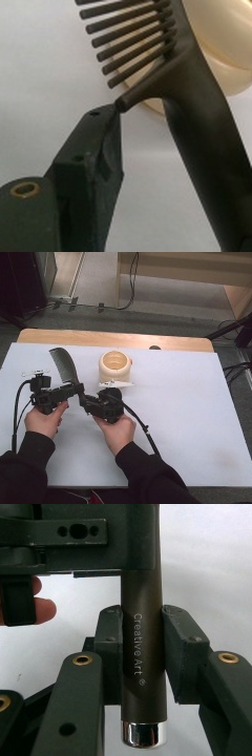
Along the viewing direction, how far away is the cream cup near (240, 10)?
17.5cm, roughly.
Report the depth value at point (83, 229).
7.8cm from the camera.
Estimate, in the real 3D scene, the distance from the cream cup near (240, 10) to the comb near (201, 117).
It's about 10.4cm.
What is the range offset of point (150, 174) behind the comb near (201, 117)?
11.5cm, approximately.
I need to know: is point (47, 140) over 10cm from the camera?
yes
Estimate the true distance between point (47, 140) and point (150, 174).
Straight line: 6.7cm.
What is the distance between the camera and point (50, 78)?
21.1cm.
